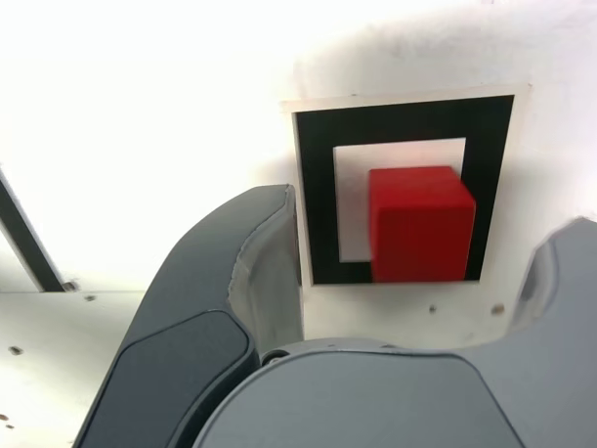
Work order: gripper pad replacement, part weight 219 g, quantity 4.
Please report the distance between the lens and the spot at pixel [97, 248]. Report lengths in inches. Leave out the unit.
9.2
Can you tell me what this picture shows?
A grey robot gripper is open over a pale surface, with a red block resting on a black square outline between its fingers.
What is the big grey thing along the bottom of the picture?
It's a robot gripper with its fingers open.
Could you check if the tape near [418, 238] is closer to the camera than 10 inches? Return a boolean.
true
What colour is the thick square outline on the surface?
Black.
Estimate depth: the spot at pixel [435, 165]. Report lengths in inches. Leave out the unit.
7.4
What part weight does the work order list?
219 g.
